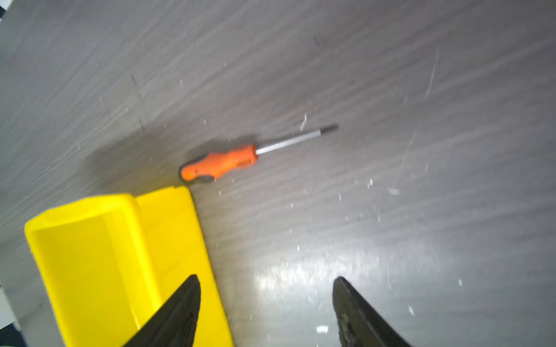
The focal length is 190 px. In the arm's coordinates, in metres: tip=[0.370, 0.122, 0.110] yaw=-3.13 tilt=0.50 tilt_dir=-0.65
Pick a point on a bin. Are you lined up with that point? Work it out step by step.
Bin: pixel (81, 203)
Where the gripper would land: (305, 214)
Error right in the image ~ -0.201 m
Error up in the image ~ 0.009 m
Image right, in the arm's axes = (cos(yaw), sin(yaw)) = (cos(-3.13), sin(-3.13)) = (-1.000, -0.012)
Image up, in the arm's axes = (-sin(yaw), cos(yaw)) = (0.012, -1.000)
Move = error right * image right + error up * image up = -0.201 * (-1.000, -0.012) + 0.009 * (0.012, -1.000) = (0.201, -0.007) m
Target = tip + move = (0.370, 0.122) + (0.201, -0.007) = (0.571, 0.115) m
Length of the move = sqrt(0.201**2 + (-0.007)**2) = 0.201 m
Lined up (within 0.02 m)? 0.201 >= 0.02, so no
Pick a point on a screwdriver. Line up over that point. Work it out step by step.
Screwdriver: pixel (220, 164)
Where the gripper would land: (305, 214)
Error right in the image ~ -0.077 m
Error up in the image ~ 0.044 m
Image right, in the arm's axes = (cos(yaw), sin(yaw)) = (cos(-3.13), sin(-3.13)) = (-1.000, -0.012)
Image up, in the arm's axes = (-sin(yaw), cos(yaw)) = (0.012, -1.000)
Move = error right * image right + error up * image up = -0.077 * (-1.000, -0.012) + 0.044 * (0.012, -1.000) = (0.078, -0.043) m
Target = tip + move = (0.370, 0.122) + (0.078, -0.043) = (0.448, 0.079) m
Length of the move = sqrt(0.078**2 + (-0.043)**2) = 0.089 m
Lined up to begin with (within 0.02 m)? 0.089 >= 0.02, so no
